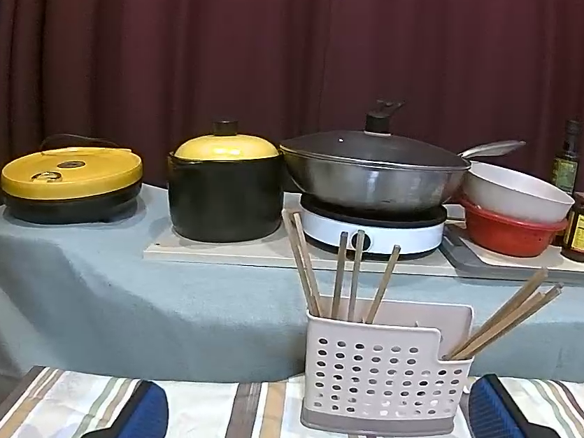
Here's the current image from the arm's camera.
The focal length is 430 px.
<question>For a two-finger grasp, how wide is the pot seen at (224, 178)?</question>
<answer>Approx. 7.8 inches</answer>
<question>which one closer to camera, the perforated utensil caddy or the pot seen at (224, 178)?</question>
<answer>The perforated utensil caddy</answer>
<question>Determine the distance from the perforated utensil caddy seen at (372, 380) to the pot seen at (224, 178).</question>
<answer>Approx. 15.9 inches</answer>
